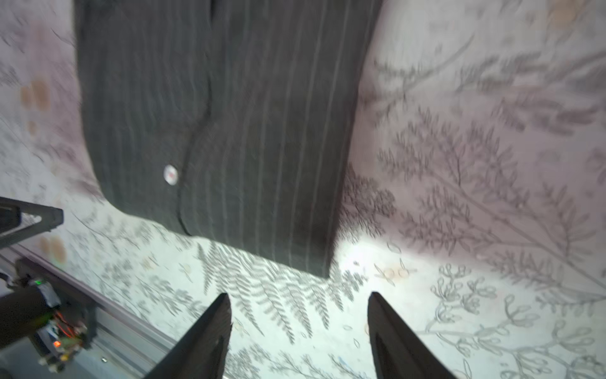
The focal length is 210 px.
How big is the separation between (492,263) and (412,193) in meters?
0.057

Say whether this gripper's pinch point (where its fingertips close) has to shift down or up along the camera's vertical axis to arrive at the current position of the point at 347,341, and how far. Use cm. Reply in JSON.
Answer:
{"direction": "down", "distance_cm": 6.4}

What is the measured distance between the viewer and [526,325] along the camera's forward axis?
0.402 ft

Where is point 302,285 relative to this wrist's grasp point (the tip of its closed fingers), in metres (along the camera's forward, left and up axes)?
(0.078, -0.003, -0.026)

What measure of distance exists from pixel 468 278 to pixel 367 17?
0.508 ft

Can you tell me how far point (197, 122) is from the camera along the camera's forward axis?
14.5cm

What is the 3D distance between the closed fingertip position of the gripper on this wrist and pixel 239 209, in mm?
68

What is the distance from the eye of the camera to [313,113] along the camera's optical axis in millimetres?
119

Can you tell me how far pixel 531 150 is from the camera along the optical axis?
112 millimetres

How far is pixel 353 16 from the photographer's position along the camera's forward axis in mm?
115

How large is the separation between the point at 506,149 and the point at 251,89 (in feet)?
0.479

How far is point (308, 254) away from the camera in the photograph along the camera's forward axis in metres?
0.138

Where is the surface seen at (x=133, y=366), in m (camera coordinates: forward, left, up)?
(0.275, 0.216, -0.221)

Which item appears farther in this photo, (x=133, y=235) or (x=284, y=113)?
(x=133, y=235)

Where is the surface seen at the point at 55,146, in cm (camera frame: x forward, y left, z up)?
(28.0, 32.3, 4.8)

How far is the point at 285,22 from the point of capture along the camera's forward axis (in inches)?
4.72

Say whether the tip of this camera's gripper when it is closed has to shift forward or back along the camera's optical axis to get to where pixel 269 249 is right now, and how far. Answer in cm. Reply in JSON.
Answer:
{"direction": "forward", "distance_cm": 5.0}

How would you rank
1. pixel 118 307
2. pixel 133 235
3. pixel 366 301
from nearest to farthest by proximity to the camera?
pixel 366 301 → pixel 133 235 → pixel 118 307

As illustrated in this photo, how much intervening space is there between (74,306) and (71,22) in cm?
33.0

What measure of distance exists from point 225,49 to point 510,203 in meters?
0.185

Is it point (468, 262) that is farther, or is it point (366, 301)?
point (366, 301)

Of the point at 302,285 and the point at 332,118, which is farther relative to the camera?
the point at 302,285

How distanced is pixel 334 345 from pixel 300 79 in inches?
7.25

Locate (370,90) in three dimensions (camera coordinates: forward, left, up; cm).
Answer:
(13.5, -4.5, 5.6)

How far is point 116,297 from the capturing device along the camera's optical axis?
274 mm

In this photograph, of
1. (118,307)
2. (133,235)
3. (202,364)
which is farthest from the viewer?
(118,307)

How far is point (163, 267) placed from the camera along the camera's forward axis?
0.233 meters
